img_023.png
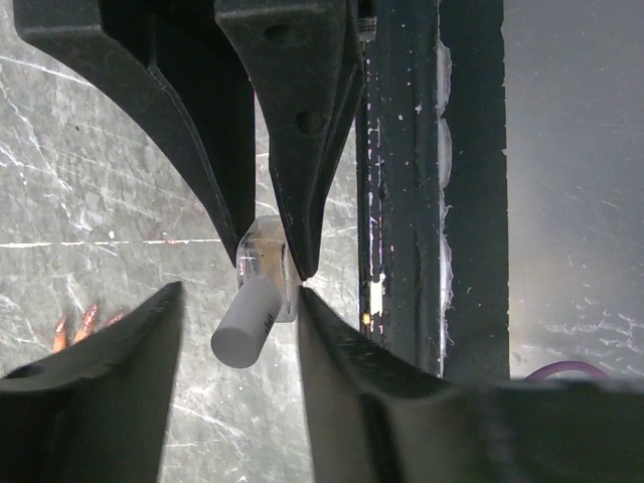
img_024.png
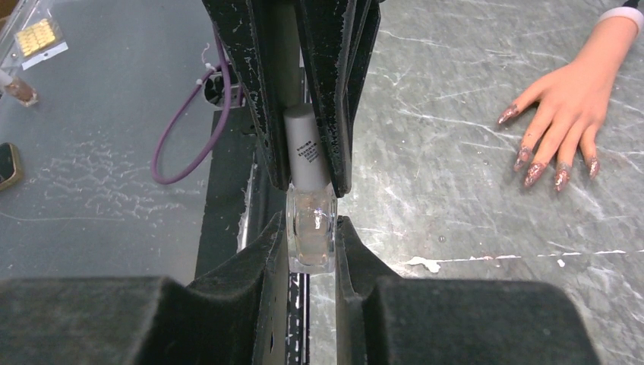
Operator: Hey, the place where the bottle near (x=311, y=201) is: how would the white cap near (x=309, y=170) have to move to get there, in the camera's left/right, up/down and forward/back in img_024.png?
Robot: right: 1 mm, down: 11 mm, forward: 6 mm
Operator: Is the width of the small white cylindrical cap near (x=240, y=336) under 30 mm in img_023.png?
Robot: yes
